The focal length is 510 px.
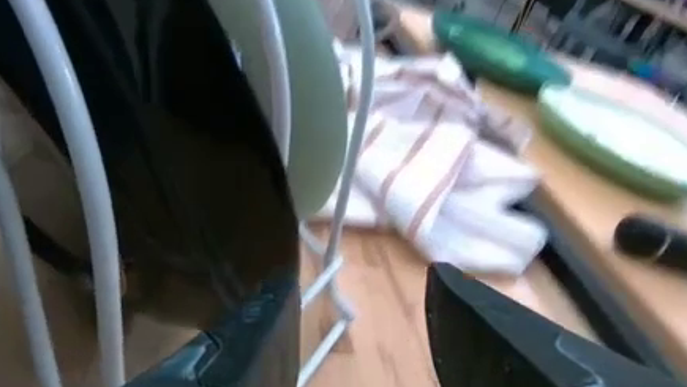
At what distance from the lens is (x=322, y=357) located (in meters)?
0.250

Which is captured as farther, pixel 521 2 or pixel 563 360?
pixel 521 2

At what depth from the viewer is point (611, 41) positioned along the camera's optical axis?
3.502 meters

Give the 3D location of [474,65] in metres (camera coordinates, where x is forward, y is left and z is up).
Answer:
(0.845, -0.208, 0.205)

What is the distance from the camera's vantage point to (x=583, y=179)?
0.610 m

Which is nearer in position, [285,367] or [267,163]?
[285,367]

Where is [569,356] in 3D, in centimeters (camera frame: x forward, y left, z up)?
(6.6, -2.9, -2.1)

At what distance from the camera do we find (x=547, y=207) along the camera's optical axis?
536 millimetres

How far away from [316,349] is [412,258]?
4.62 inches

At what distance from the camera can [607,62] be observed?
11.142ft

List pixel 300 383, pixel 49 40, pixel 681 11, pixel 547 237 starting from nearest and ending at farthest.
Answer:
1. pixel 49 40
2. pixel 300 383
3. pixel 547 237
4. pixel 681 11

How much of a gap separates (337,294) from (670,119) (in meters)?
1.034

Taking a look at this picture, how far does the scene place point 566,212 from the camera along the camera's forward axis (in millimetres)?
518

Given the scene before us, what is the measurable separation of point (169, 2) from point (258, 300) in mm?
69

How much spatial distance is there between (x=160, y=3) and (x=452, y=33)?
0.865 metres

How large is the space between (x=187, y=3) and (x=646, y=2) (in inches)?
155.73

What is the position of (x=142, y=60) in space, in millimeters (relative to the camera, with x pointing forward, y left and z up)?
(115, 46, 30)

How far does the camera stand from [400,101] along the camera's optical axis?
459 mm

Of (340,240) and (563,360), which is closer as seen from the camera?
(563,360)

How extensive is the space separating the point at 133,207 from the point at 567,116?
0.651 metres

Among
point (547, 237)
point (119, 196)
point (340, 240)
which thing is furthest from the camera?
point (547, 237)

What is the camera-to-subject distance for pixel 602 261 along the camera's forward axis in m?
0.470

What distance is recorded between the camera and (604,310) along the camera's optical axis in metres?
0.368
